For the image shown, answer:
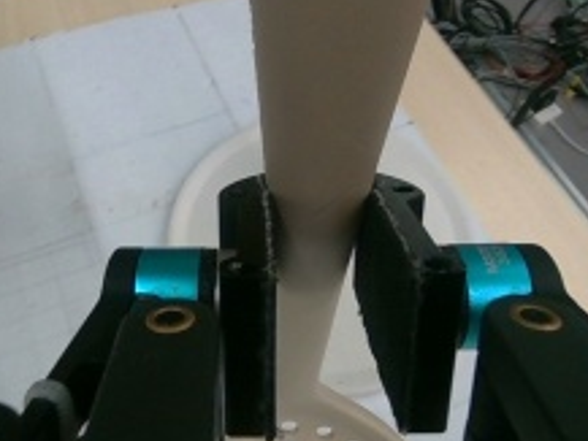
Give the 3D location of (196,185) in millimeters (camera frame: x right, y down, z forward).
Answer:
(-69, -25, 412)

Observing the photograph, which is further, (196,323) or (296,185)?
(296,185)

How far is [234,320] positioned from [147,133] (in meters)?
0.394

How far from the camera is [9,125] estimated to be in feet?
1.434

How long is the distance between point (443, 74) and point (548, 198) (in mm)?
141

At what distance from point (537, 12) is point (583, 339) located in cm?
165.7

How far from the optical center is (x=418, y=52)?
1.741 feet

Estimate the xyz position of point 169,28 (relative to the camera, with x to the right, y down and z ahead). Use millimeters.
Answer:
(-108, -167, 499)

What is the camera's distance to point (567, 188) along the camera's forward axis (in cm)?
124.6

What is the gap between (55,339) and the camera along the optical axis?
36.2 centimetres

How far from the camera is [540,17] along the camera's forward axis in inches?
59.45

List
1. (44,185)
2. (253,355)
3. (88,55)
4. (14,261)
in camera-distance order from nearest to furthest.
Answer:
(253,355) → (14,261) → (44,185) → (88,55)

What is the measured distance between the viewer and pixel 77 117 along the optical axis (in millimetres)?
445

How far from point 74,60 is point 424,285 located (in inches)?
18.41

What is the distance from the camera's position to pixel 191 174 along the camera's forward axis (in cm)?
41.6

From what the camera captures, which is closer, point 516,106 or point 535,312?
point 535,312

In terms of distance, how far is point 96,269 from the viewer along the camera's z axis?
387 mm

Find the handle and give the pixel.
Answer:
[345, 52]
